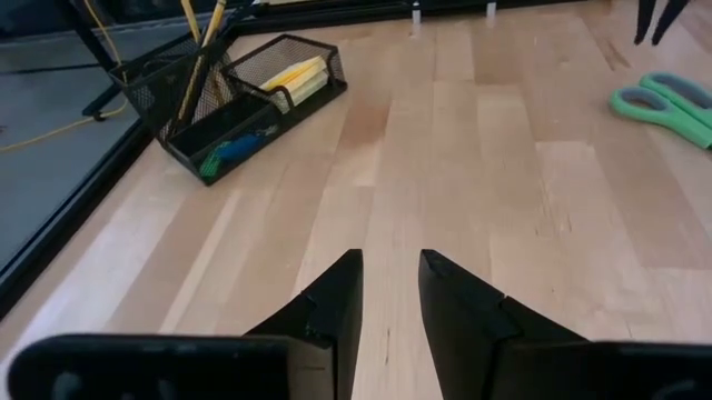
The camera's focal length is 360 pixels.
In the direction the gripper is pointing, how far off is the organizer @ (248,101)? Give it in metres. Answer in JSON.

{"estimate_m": 0.319}

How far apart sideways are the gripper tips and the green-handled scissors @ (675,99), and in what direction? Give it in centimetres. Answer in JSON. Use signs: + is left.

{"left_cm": -27.2}

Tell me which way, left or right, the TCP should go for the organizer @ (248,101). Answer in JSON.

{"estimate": "left"}

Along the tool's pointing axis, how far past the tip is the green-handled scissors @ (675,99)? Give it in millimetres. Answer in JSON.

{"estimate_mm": 236}

